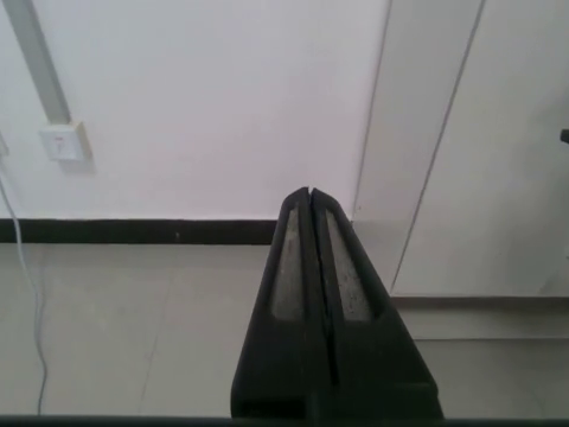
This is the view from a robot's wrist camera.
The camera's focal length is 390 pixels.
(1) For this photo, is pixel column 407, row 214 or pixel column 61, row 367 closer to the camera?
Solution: pixel column 407, row 214
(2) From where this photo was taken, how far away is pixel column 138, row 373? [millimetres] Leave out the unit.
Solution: 531
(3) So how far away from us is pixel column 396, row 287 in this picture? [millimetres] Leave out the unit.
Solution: 499
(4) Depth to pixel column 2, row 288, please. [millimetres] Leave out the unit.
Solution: 611
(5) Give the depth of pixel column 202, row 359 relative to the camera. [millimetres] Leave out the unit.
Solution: 549
